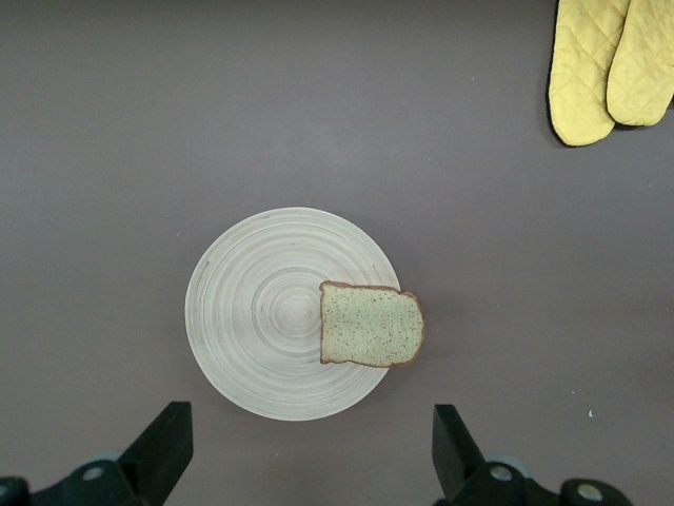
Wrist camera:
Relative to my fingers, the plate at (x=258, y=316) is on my left.
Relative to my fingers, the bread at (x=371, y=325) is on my right.
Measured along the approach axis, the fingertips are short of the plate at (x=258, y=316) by 16.4 in.
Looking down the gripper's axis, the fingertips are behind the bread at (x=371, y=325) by 15.0 in.
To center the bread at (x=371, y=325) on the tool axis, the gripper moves 2.0 in right and 2.5 in down.
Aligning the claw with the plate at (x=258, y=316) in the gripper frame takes 4.2 in left and 2.3 in down.
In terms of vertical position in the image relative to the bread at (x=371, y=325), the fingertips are further down.
